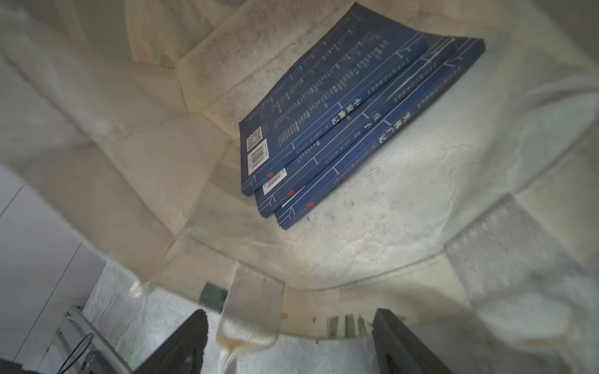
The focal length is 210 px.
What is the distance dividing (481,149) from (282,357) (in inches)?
7.43

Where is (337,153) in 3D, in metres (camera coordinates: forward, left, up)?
(0.167, -0.036, 0.031)

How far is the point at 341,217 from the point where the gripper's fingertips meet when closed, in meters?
0.092

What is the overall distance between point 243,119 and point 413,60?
0.651 feet

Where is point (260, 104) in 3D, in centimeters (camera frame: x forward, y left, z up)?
(26.6, 4.0, 10.7)

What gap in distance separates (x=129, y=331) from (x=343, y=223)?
336 millimetres

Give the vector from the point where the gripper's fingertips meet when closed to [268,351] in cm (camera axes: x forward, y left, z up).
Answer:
(7.3, 1.9, -6.7)

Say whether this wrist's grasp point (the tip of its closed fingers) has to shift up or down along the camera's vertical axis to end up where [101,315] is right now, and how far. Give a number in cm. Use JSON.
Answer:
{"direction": "down", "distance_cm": 14.5}

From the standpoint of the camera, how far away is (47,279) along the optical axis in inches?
16.77

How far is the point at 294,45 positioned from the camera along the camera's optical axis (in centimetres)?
24.7

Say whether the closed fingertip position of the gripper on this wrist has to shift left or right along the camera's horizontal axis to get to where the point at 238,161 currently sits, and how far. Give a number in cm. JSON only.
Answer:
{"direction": "left", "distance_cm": 6.3}

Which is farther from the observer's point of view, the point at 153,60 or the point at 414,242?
the point at 153,60

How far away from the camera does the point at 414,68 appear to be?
0.497 feet

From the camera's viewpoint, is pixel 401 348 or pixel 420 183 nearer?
pixel 401 348

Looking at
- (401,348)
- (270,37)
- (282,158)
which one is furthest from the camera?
(270,37)

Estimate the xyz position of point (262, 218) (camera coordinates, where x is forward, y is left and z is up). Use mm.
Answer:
(190, 26, -20)

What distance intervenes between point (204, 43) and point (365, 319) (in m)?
0.294

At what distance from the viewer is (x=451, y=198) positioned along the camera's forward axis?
0.413 ft

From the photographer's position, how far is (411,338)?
0.073 m

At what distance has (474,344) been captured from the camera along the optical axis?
0.353ft

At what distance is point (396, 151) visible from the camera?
16.4cm

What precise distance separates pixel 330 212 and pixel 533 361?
0.421 ft

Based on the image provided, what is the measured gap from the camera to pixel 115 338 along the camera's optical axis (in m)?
0.306

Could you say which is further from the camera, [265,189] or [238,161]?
[238,161]

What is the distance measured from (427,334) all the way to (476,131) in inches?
4.67

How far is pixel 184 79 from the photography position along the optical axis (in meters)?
0.246

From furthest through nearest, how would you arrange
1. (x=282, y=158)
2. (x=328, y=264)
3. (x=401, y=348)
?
(x=282, y=158) > (x=328, y=264) > (x=401, y=348)
